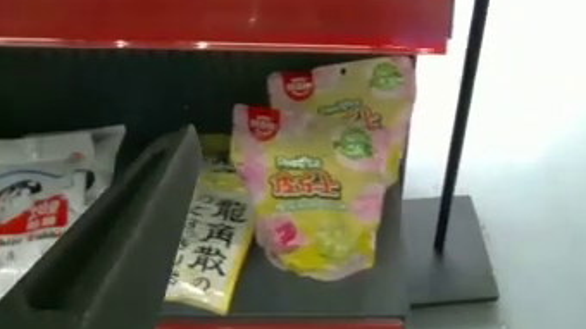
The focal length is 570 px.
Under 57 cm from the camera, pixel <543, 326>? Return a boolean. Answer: False
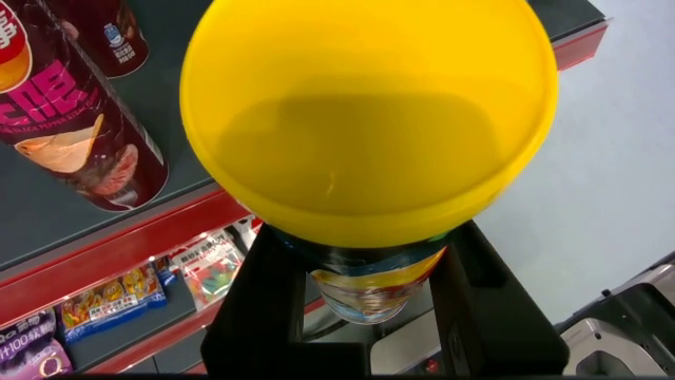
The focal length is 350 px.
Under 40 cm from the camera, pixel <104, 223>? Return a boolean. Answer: True
